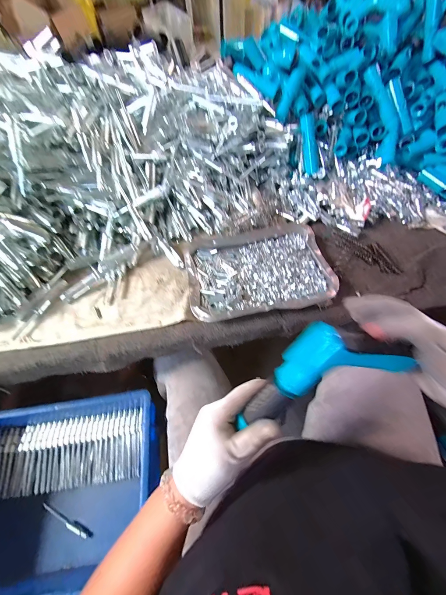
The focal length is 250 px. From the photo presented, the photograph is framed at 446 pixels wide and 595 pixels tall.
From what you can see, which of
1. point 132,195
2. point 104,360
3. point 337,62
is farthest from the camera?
point 337,62

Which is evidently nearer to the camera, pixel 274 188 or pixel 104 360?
pixel 104 360

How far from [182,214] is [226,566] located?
21.81 inches

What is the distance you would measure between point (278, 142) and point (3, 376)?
2.382 feet

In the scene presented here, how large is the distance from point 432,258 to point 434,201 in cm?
20.2

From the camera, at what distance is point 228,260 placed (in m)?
0.49

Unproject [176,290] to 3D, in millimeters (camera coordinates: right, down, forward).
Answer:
(-87, -14, 461)

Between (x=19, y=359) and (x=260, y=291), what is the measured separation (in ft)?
1.36

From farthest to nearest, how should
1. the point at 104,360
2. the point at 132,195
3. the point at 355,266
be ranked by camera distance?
the point at 132,195 → the point at 355,266 → the point at 104,360

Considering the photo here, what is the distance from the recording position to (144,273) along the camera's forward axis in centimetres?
49.6

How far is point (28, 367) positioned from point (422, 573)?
51.1cm

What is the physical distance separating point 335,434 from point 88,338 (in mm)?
477

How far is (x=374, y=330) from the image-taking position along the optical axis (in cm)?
22.7

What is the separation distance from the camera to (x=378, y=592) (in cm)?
16.7

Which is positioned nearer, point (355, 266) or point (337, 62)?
point (355, 266)

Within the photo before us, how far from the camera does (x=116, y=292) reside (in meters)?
0.47

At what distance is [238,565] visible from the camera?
0.20 m

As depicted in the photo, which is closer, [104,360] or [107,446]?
[104,360]

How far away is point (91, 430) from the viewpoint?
56.0 cm

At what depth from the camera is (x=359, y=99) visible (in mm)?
554

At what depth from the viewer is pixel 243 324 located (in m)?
0.42

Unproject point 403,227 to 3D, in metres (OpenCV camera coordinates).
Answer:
(0.389, -0.151, 0.531)

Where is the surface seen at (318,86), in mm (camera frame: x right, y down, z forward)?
(225, -500, 583)
